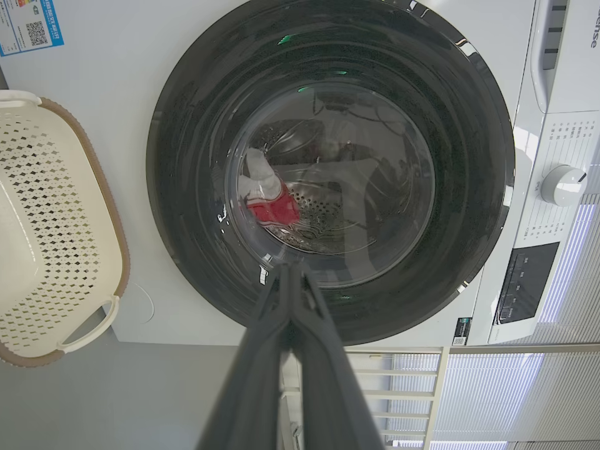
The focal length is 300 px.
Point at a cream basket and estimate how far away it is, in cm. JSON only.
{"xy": [14, 261], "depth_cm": 41.9}
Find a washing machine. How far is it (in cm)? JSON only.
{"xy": [353, 136], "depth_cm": 41.1}
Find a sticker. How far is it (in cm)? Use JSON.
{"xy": [22, 19], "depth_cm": 35.1}
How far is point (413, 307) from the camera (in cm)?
42.3
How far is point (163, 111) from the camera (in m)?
0.35
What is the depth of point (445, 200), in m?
0.38
